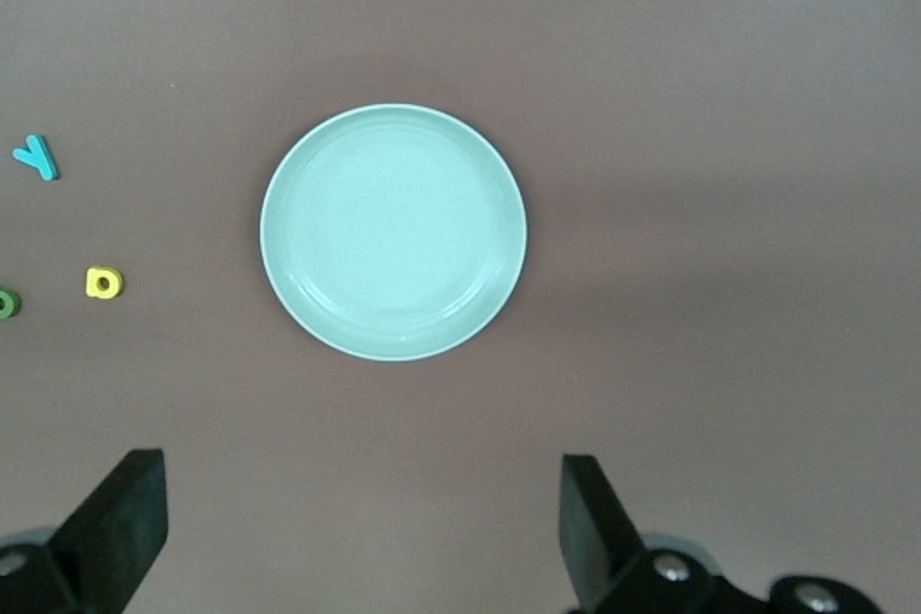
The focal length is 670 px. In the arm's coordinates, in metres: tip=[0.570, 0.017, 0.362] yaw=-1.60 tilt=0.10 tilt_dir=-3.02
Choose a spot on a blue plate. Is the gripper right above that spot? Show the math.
Blue plate: pixel (392, 231)
Going straight down, the gripper lands at: (387, 204)
Error right in the image ≈ 0.004 m
Error up in the image ≈ -0.022 m
Image right, in the arm's axes = (cos(yaw), sin(yaw)) = (cos(-1.60), sin(-1.60)) = (-0.029, -1.000)
Image up, in the arm's axes = (-sin(yaw), cos(yaw)) = (1.000, -0.029)
Move = error right × image right + error up × image up = 0.004 × (-0.029, -1.000) + (-0.022) × (1.000, -0.029) = (-0.022, -0.003) m
Goal = tip + move = (0.570, 0.017) + (-0.022, -0.003) = (0.548, 0.014) m
Distance to move = √((-0.022)² + (-0.003)²) = 0.022 m
Lined up (within 0.02 m)? 0.022 ≥ 0.02, so no
